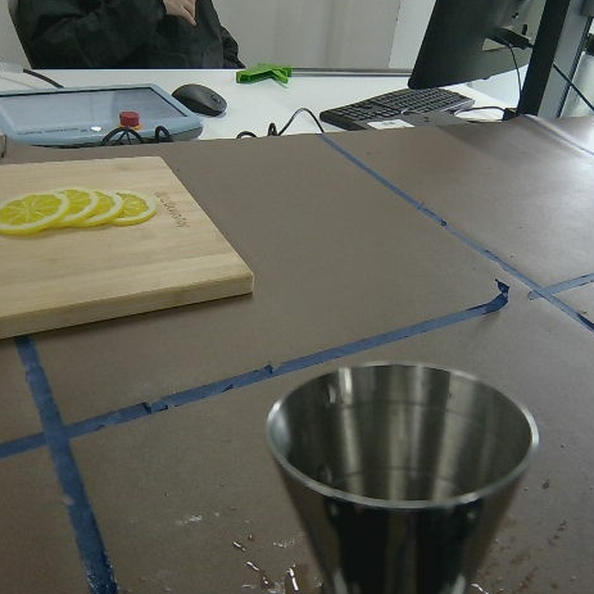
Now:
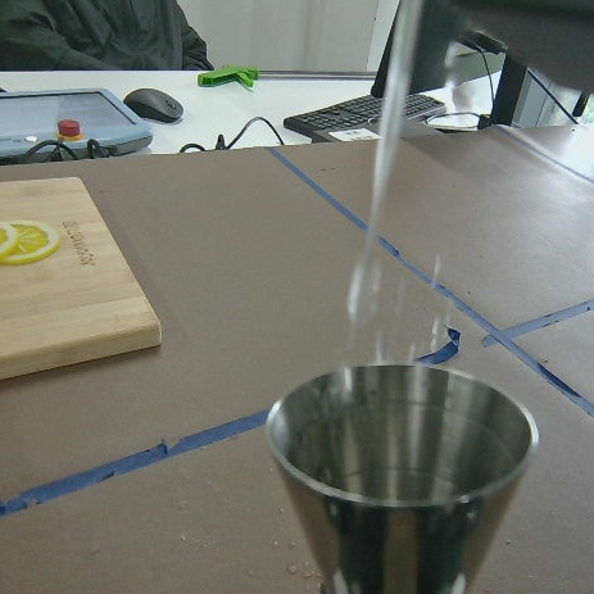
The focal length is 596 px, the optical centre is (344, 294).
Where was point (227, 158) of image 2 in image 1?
[282, 142]
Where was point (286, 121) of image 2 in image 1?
[323, 114]
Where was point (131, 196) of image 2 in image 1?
[204, 174]
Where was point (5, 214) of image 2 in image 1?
[106, 185]
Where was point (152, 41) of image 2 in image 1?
[192, 42]
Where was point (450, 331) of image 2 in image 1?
[500, 285]
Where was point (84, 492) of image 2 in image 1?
[211, 398]
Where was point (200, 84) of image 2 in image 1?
[239, 80]
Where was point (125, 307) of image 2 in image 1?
[220, 260]
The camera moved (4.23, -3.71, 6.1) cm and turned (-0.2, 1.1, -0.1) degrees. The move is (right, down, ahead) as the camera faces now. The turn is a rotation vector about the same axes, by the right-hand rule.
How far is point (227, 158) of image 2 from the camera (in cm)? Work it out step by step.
Same point in image 1: (282, 142)
Lens distortion: small
Corrected for the turn = (282, 142) rotated by (0.2, -1.1, 0.1) degrees = (271, 139)
Disparity in x = 271 - 227 = 44 px
Pixels from centre = 271 - 344 = -73 px
Depth = (focal length · move right - pixels from centre · move ahead) / disparity = (596 · 4.23 - (-73) · 6.1) / 44 = (2521.08 - (-445.3)) / 44 = 2966.38 / 44 = 67.4 cm
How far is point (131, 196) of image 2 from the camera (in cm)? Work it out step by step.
Same point in image 1: (204, 174)
Lens distortion: small
Corrected for the turn = (204, 174) rotated by (0.2, -1.1, 0.1) degrees = (192, 171)
Disparity in x = 192 - 131 = 61 px
Pixels from centre = 192 - 344 = -152 px
Depth = (focal length · move right - pixels from centre · move ahead) / disparity = (596 · 4.23 - (-152) · 6.1) / 61 = (2521.08 - (-927.2)) / 61 = 3448.28 / 61 = 56.5 cm
